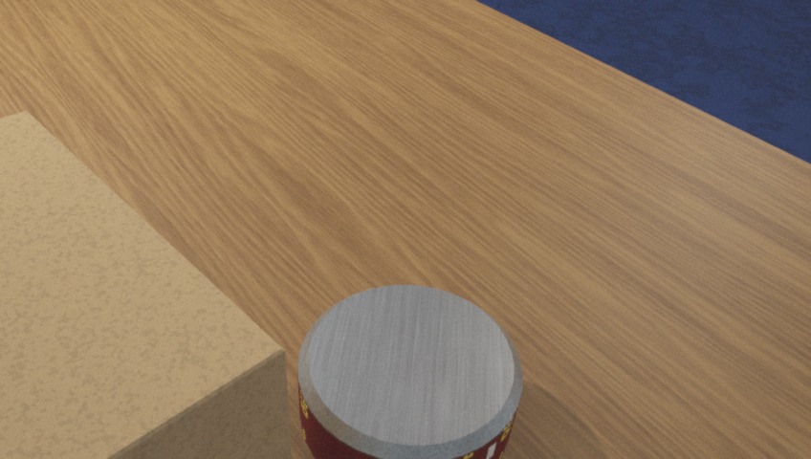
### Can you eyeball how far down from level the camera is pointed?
39 deg

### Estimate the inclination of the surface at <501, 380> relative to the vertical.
90 deg

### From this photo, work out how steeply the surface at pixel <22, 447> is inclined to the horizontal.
0 deg

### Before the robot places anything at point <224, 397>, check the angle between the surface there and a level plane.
90 deg

